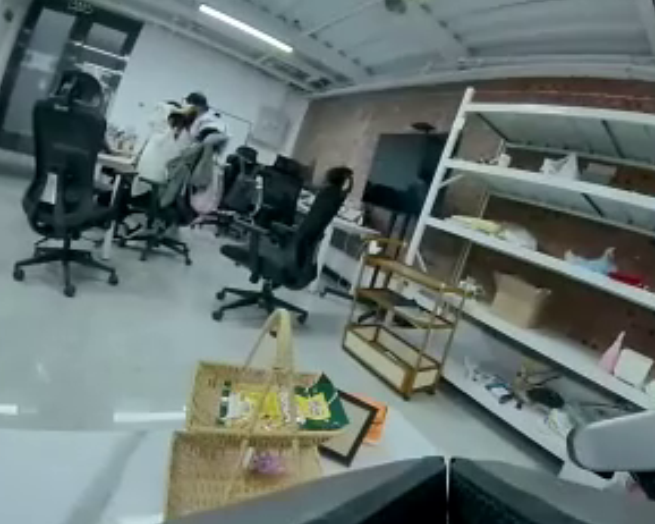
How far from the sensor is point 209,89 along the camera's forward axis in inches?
213.20

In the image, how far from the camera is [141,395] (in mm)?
1354

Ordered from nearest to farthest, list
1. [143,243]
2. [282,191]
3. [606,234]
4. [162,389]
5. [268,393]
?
[268,393]
[162,389]
[606,234]
[143,243]
[282,191]

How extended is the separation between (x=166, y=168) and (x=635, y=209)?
10.790ft

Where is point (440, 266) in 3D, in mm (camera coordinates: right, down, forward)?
(943, 32, 2788)

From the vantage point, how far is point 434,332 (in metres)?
2.353

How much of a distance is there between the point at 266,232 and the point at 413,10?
7.954 feet

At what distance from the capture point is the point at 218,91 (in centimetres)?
549.8

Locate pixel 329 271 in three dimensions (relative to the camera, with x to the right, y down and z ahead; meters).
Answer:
(0.023, 0.110, 4.259)

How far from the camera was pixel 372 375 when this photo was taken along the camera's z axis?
1994mm

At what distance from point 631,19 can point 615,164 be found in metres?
1.109

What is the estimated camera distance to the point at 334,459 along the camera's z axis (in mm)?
648

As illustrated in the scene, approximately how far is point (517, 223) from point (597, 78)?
4.285 feet

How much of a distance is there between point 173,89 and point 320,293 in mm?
4139

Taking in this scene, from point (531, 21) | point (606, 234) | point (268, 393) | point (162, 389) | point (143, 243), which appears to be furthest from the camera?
point (143, 243)

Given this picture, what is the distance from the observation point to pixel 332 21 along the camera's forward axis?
370.3 centimetres

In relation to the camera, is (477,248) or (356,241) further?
(356,241)

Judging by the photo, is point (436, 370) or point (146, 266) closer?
point (436, 370)

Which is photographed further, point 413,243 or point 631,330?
point 413,243

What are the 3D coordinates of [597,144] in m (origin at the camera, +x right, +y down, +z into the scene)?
(1.604, -0.795, 1.638)

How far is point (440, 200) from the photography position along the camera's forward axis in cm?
232.0

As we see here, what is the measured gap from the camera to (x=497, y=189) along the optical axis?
7.834 feet

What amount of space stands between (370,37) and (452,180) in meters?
2.601
